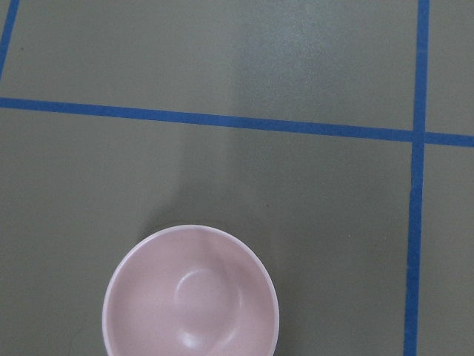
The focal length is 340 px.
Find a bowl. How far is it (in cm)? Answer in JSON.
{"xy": [191, 293], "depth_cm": 28.5}
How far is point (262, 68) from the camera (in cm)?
31.2
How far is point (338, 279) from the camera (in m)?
0.279
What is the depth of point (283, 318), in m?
0.279
